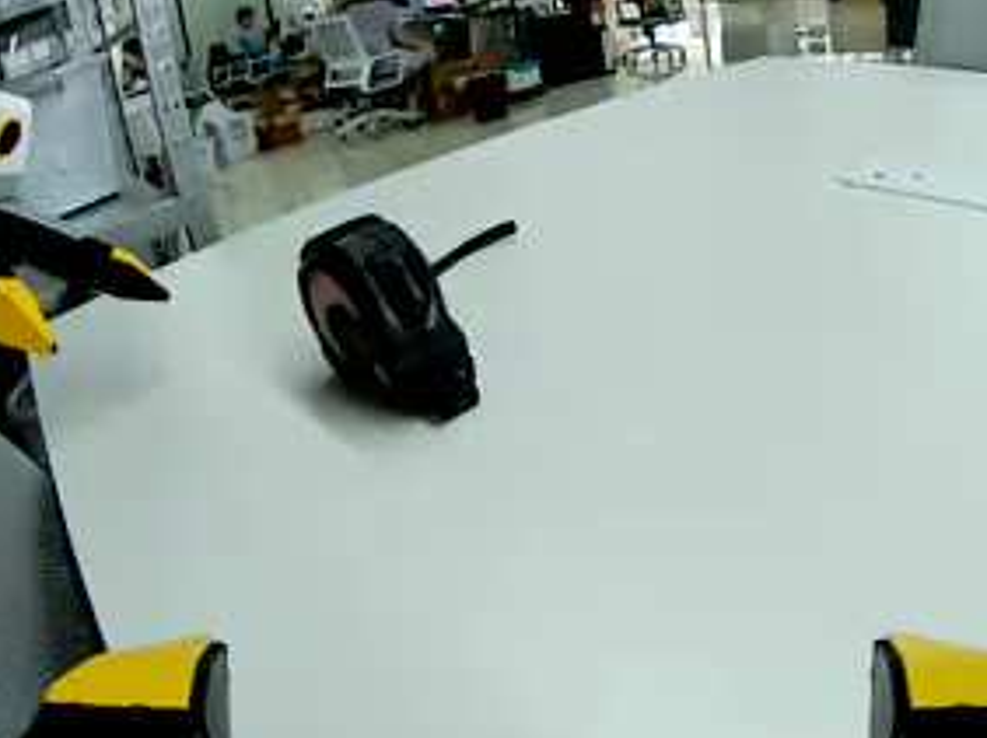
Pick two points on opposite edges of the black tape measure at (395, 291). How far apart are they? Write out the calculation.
Real span ~ 7.9 cm
Edges: (374, 395), (408, 234)
Span in the image = sqrt((408 - 374)**2 + (395 - 234)**2) = 165 px
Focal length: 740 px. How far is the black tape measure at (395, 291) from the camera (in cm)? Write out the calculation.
Distance from the camera = focal length * real span / span in the image = 740 * 7.9 / 165 = 35.4 cm
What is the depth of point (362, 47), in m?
4.82
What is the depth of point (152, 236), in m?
1.02
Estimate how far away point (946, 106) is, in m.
0.77
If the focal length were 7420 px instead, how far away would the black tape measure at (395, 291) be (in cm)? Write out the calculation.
Distance from the camera = focal length * real span / span in the image = 7420 * 7.9 / 165 = 355.3 cm
